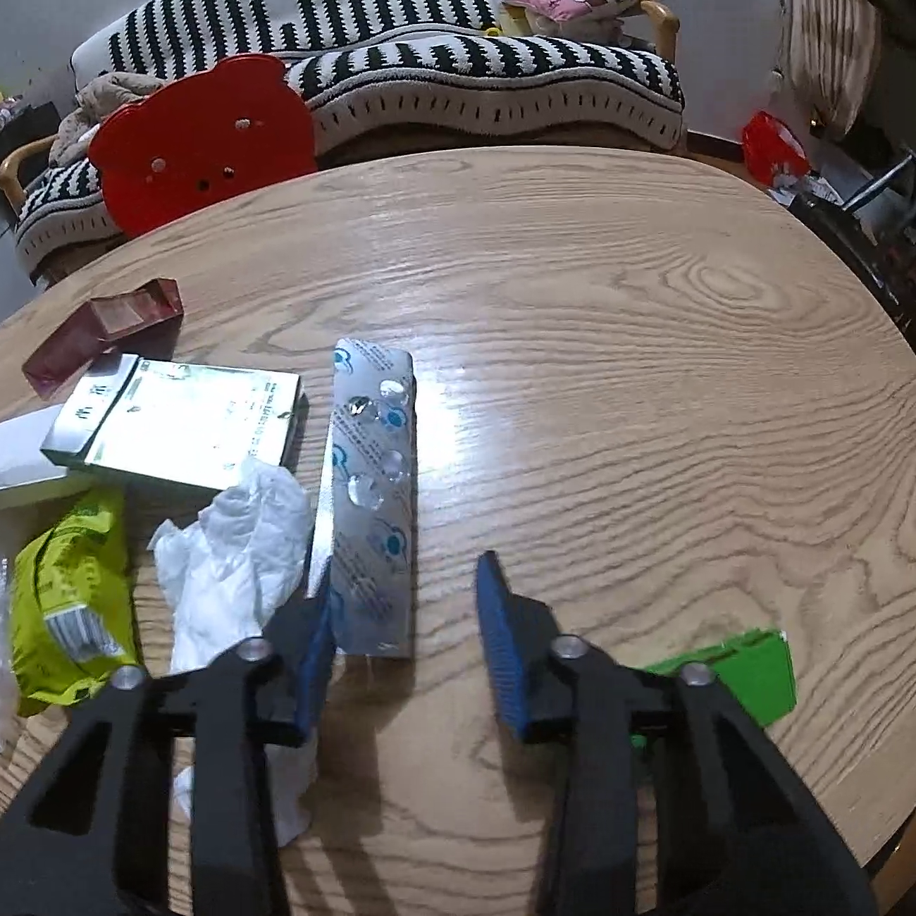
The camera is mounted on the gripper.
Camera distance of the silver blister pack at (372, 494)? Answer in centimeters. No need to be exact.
about 13 centimeters
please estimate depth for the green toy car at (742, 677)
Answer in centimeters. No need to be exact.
about 8 centimeters
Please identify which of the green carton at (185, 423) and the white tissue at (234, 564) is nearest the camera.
the white tissue
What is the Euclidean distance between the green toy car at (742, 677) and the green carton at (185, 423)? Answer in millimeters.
about 199 millimeters
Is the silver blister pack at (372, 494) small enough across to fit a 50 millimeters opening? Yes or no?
yes
